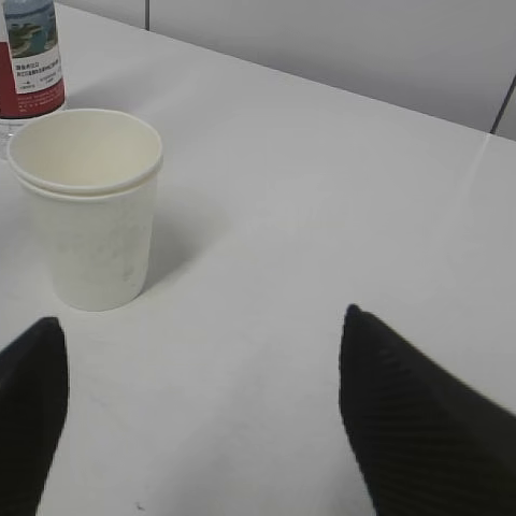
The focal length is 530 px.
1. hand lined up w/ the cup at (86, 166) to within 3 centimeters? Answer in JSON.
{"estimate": false}
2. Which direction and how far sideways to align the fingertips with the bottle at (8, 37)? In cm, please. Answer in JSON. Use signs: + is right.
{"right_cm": -11.8}
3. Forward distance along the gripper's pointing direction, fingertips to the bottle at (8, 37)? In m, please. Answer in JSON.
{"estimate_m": 0.260}
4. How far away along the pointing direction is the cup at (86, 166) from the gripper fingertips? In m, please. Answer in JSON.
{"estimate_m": 0.178}
